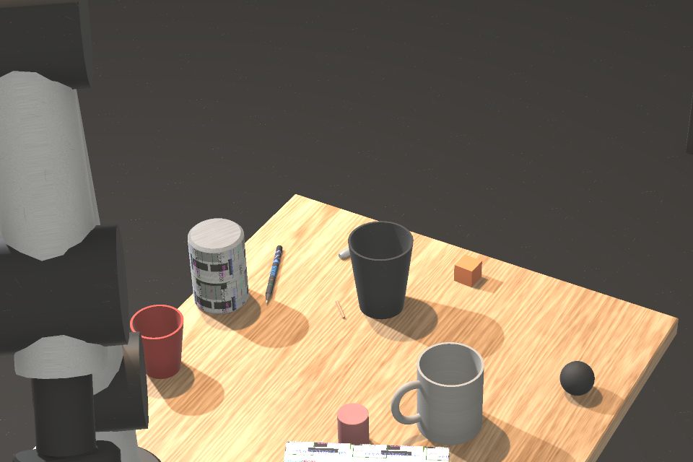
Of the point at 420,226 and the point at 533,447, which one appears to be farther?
the point at 420,226

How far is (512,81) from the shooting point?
3.95 m

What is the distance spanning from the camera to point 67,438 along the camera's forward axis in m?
1.37

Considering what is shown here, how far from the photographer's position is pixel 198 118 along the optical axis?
3.85 meters

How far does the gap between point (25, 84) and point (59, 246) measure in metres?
0.14

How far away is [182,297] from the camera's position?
3296 mm

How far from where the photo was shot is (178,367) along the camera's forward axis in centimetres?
200.8

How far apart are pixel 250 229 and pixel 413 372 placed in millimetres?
1518

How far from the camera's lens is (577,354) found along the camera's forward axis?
202.0 centimetres

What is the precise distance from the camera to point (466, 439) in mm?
1895

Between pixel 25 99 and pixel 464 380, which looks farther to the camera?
pixel 464 380

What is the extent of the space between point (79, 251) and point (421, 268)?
896mm

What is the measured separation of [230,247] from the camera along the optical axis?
2.04 meters

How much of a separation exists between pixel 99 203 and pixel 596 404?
1.87 meters

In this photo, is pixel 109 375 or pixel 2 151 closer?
pixel 2 151

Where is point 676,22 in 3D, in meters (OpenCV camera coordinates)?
(0.871, -0.552, 4.167)

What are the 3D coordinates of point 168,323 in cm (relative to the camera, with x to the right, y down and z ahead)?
(-22.7, 11.8, 201.0)
